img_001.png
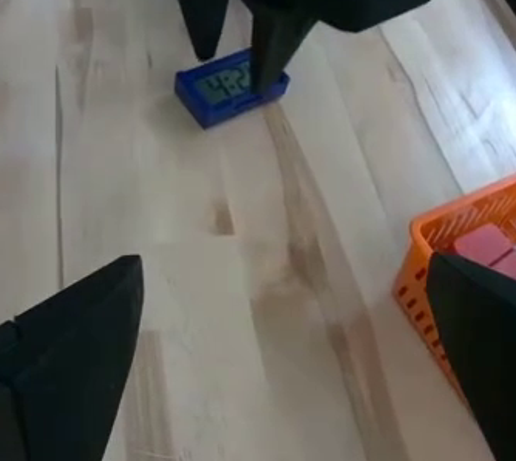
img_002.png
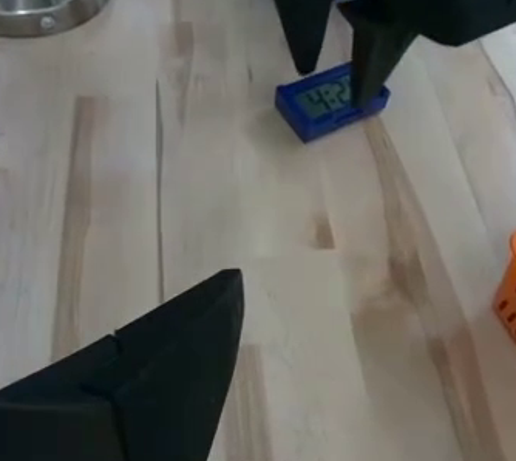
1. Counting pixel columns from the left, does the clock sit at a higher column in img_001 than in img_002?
no
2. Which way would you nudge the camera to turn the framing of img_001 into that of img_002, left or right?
left
